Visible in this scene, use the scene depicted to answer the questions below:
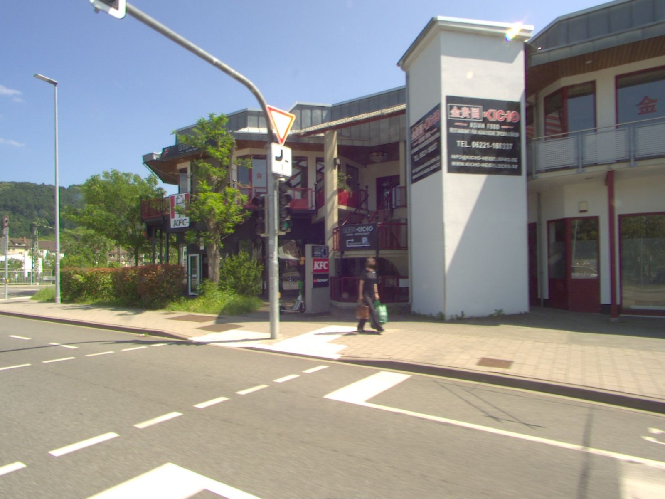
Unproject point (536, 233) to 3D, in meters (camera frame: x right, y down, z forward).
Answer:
(7.08, -0.52, 14.18)

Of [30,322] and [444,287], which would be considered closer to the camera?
[444,287]

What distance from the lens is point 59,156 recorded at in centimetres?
1763

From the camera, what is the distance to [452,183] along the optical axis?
10.9m

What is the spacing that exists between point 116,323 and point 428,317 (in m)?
8.56

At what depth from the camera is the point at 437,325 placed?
10.2 metres

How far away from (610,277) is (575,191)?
2.69 m

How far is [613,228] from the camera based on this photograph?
10794mm

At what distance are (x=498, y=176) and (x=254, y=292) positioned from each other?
953cm

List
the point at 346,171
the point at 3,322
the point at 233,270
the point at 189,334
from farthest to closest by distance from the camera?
the point at 346,171
the point at 233,270
the point at 3,322
the point at 189,334

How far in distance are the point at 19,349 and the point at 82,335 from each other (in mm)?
1843

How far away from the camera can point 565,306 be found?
1280 cm

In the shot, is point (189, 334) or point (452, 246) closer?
point (189, 334)

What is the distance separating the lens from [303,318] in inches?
462

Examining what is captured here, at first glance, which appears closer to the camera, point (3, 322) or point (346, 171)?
point (3, 322)

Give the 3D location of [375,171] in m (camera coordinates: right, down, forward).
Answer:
(2.42, -4.24, 23.30)

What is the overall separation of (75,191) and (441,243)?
76.4 ft

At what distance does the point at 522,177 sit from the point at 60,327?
13.4 metres

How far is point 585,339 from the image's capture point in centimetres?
827

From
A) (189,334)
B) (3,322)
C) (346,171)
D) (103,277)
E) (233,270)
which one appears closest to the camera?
(189,334)

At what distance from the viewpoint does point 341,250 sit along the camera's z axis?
17195 mm

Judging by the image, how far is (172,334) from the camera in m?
9.56

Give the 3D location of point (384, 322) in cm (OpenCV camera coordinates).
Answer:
(115, 155, 901)
